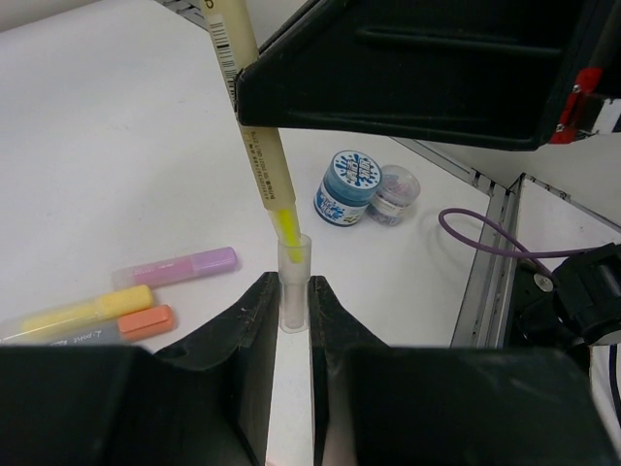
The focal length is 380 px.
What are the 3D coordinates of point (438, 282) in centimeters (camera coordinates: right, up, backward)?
(16.3, -5.5, -47.0)

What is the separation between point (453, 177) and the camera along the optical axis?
0.601m

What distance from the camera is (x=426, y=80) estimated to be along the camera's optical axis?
95mm

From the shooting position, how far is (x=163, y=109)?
50.3cm

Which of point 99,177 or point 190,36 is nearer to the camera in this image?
point 99,177

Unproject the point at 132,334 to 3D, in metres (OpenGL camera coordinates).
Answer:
(-0.150, -0.082, -0.324)

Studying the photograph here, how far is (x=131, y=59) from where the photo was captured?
0.542m

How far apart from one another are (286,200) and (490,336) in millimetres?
407

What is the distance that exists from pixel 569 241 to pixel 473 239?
0.602ft

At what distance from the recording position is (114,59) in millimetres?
532

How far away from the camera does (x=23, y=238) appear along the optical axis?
1.166ft

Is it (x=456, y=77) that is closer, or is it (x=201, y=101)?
(x=456, y=77)

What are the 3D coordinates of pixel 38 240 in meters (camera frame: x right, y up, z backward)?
(-0.256, -0.001, -0.358)

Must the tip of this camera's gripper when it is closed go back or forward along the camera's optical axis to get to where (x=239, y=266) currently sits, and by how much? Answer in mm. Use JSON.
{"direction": "forward", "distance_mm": 254}

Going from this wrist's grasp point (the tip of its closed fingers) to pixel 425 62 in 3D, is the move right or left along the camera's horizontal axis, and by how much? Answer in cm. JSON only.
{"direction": "right", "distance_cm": 3.5}

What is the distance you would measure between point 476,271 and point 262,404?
18.39 inches

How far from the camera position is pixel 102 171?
0.421m

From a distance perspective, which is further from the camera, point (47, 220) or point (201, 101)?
point (201, 101)

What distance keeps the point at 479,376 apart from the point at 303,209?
0.444 meters

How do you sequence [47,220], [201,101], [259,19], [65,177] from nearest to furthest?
[47,220]
[65,177]
[201,101]
[259,19]

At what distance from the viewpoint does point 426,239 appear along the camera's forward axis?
506 millimetres

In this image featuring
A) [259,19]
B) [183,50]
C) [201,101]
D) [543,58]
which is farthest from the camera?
[259,19]

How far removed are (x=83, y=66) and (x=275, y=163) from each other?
0.532 meters

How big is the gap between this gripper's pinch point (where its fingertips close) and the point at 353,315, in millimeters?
276

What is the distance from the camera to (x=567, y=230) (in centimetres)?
60.7

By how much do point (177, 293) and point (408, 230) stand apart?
0.992 feet

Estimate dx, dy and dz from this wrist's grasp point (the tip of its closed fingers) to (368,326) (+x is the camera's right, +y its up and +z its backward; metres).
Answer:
(0.072, -0.077, -0.258)
